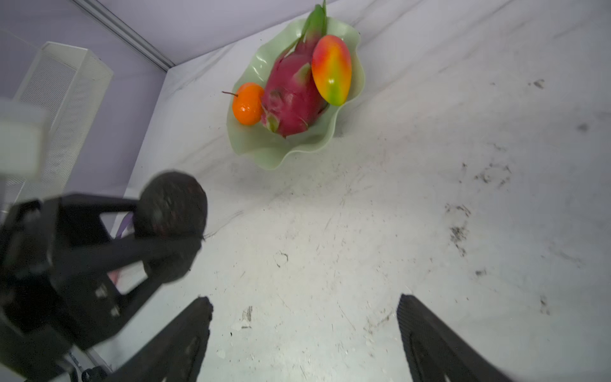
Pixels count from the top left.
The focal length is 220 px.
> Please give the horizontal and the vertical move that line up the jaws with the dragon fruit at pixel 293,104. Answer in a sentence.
Move 0.7 centimetres to the left and 4.9 centimetres up.
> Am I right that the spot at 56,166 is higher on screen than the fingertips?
Yes.
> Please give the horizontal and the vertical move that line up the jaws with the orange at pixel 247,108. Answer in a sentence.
Move 7.8 centimetres to the left and 3.8 centimetres up.
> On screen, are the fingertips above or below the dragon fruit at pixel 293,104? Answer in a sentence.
In the picture, the fingertips are below the dragon fruit at pixel 293,104.
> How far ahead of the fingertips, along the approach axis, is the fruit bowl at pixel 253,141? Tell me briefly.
27.9 centimetres from the fingertips.
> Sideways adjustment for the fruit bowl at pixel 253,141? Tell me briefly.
Should be 7.4 centimetres to the left.
